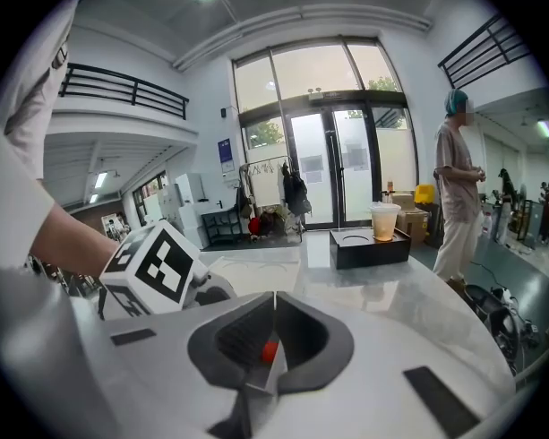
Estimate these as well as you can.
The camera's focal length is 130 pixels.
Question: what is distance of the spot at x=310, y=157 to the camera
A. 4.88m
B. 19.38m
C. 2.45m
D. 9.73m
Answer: C. 2.45m

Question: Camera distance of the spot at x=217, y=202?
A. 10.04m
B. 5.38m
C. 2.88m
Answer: C. 2.88m

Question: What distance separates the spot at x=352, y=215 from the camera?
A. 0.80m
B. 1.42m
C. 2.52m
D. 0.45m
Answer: C. 2.52m

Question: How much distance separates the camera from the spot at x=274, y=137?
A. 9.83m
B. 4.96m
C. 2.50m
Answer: C. 2.50m

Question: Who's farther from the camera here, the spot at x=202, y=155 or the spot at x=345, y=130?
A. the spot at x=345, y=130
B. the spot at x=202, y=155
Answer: B. the spot at x=202, y=155

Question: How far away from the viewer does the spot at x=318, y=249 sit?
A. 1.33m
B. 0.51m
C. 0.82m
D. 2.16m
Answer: B. 0.51m

